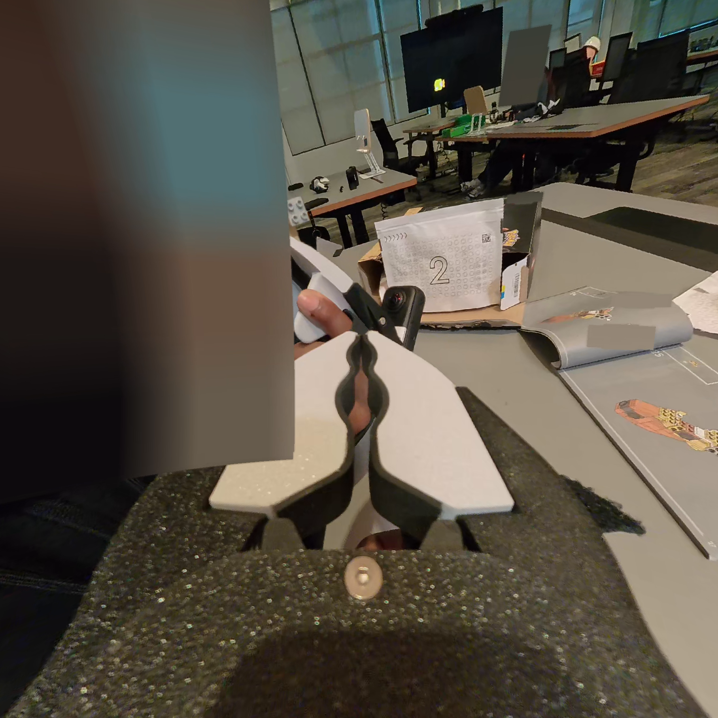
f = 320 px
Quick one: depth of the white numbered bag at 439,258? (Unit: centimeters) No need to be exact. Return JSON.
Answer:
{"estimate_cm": 45}
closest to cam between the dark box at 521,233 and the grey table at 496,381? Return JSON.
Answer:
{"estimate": "grey table"}
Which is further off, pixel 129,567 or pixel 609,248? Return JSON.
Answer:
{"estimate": "pixel 609,248"}
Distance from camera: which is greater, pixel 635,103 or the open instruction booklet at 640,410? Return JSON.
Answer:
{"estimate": "pixel 635,103"}
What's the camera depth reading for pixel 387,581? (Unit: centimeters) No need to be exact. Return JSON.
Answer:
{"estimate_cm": 5}
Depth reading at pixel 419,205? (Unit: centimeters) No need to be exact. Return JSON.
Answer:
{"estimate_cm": 404}
